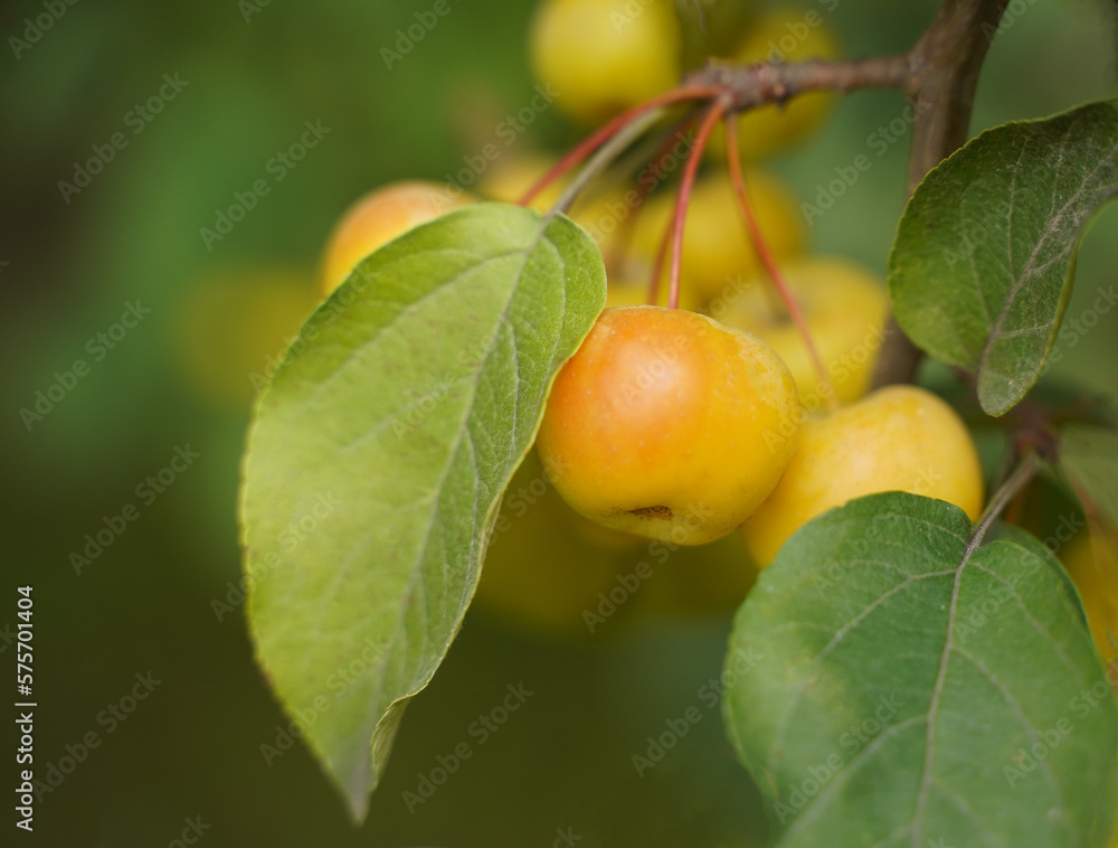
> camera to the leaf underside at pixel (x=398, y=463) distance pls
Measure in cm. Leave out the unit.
13.4
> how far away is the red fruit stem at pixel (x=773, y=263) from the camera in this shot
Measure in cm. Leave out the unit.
16.0
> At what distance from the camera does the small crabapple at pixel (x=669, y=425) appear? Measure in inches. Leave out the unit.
5.2
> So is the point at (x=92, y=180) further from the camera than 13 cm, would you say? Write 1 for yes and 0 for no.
1
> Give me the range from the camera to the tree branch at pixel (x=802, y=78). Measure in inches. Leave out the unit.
6.3
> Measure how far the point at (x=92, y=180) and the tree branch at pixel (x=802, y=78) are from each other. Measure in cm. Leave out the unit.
12.9
